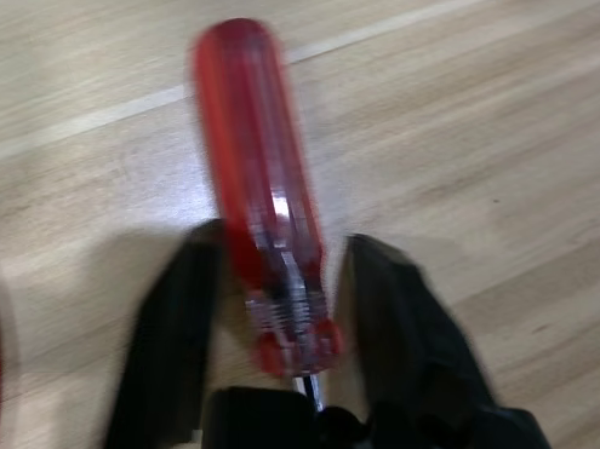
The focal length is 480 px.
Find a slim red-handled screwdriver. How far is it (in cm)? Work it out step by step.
Location: (264, 236)
Edge pixels: (223, 22), (304, 377)
Size in pixels = sqrt((304 - 223)^2 + (377 - 22)^2) = 364 px
Actual size: about 8.2 cm
Depth = focal length * actual size / size in pixels = 480 * 8.2 / 364 = 10.8 cm
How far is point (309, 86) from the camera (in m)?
0.129
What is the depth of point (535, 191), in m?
0.127
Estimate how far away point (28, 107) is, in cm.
12.6
